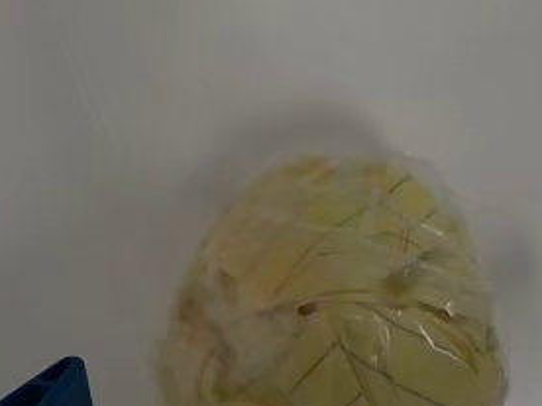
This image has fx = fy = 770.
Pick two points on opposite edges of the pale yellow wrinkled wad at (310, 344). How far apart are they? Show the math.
Actual span ≈ 6.0 cm
Edges: (160, 376), (490, 306)
Apparent span = sqrt((490 - 160)^2 + (376 - 306)^2) = 337 px
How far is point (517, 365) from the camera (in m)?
0.181
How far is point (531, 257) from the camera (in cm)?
18.4
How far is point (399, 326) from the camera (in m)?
0.118
